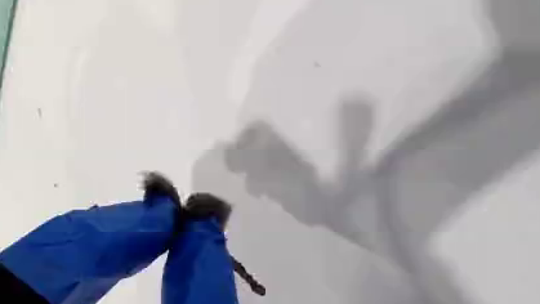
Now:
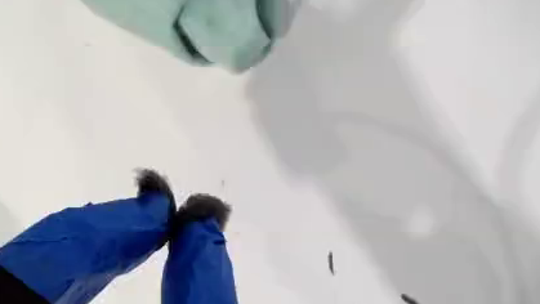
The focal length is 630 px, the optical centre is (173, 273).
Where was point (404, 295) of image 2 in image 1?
out of view
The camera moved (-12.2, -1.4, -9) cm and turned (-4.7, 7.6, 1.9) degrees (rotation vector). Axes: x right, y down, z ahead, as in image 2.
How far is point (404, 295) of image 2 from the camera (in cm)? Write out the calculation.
In image 1: out of view, so can't triangulate
Depth ≈ 27.5 cm
